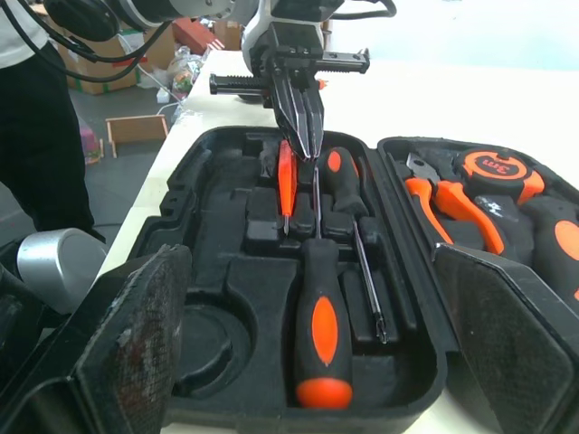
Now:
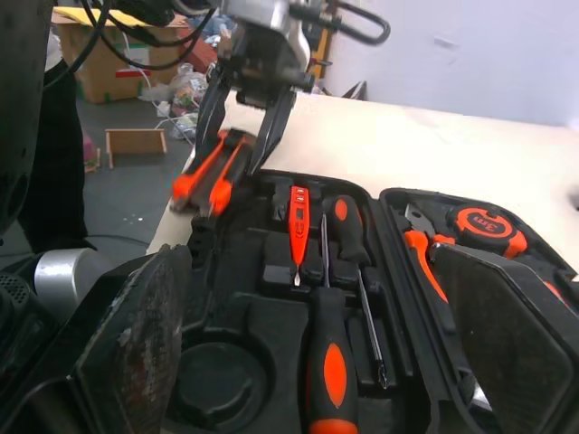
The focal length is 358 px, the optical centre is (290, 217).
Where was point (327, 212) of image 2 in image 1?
[319, 165]
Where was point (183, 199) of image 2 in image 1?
moved
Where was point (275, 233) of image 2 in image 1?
[261, 189]
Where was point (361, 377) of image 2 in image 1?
[357, 333]
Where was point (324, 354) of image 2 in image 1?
[312, 309]
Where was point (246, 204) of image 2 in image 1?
[232, 164]
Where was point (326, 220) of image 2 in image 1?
[318, 173]
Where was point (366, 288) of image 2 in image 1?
[363, 239]
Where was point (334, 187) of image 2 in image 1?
[327, 140]
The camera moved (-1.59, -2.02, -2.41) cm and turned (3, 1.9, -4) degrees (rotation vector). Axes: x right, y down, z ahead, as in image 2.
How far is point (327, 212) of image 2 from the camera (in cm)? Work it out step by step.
Match in image 1: (319, 165)
Lens distortion: small
Without the rotation = (319, 165) rotated by (-3, -1.9, 4) degrees = (310, 186)
Parallax in y = 186 − 212 = -26 px
Pixels from centre = 186 − 217 = -31 px
Depth = (focal length × move down − pixels from centre × move ahead) / parallax = (358 × (-2.02) − (-31) × (-2.41)) / (-26) = (-723.16 − 74.71) / (-26) = -797.87 / (-26) = 30.7 cm
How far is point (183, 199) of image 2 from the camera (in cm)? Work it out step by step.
Match in image 1: it moved, so can't triangulate
Depth ≈ 19.5 cm
